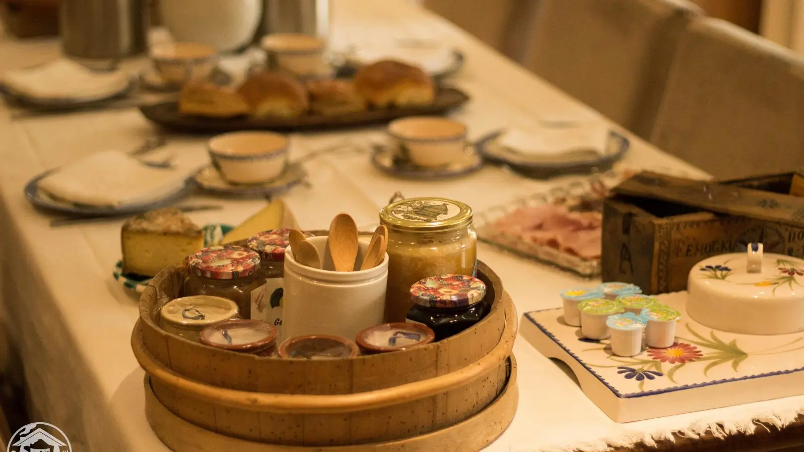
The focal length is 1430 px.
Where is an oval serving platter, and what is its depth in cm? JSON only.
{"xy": [297, 124], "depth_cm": 209.4}
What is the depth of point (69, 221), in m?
1.774
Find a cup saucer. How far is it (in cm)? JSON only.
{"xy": [250, 190], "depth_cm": 184.8}
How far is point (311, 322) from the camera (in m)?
1.330
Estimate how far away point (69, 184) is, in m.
1.792
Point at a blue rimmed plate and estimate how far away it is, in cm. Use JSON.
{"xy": [555, 165], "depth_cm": 192.9}
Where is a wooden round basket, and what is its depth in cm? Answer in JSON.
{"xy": [328, 384], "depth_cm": 125.9}
